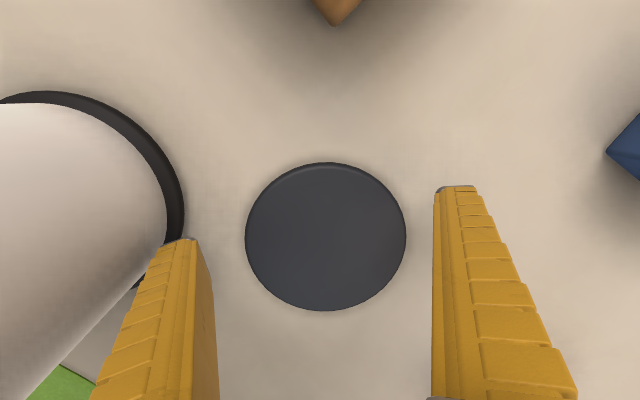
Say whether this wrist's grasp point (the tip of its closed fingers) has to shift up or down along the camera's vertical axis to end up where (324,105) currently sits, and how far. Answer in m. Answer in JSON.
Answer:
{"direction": "up", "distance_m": 0.071}

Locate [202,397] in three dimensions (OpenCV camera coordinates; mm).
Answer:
(-29, 49, 79)

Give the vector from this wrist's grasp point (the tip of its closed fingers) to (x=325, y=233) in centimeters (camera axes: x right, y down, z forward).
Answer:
(0.4, 0.1, 2.3)

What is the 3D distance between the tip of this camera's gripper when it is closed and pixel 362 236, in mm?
36

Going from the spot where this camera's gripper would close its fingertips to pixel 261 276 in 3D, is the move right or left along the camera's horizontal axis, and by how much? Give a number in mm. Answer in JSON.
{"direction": "left", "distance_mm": 36}

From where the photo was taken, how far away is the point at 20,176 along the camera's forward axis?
101 millimetres

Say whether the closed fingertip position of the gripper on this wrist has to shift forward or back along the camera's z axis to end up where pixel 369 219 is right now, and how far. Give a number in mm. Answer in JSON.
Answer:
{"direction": "forward", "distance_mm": 21}

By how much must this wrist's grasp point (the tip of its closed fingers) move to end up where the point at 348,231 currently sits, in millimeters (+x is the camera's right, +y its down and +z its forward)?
(18, 0, 23)

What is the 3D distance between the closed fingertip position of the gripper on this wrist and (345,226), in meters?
0.03

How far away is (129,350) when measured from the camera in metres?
0.09

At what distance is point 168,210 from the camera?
17.7cm

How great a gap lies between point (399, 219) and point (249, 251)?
9.3cm

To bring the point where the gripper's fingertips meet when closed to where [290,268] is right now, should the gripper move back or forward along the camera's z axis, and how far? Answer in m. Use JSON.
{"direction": "forward", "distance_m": 0.030}

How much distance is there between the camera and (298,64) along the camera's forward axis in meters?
0.17

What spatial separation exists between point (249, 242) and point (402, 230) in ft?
0.30

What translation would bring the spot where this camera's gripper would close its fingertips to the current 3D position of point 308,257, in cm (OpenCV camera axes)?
(-0.6, 1.7, 2.8)

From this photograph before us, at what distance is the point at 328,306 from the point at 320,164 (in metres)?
0.09

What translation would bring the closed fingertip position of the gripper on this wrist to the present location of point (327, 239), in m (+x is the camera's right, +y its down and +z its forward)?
(0.006, 0.005, 0.024)

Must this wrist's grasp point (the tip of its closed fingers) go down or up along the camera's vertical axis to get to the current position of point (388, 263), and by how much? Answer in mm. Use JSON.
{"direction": "down", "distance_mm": 21}

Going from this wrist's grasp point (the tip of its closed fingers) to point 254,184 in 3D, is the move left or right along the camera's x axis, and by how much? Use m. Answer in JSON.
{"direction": "left", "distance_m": 0.038}
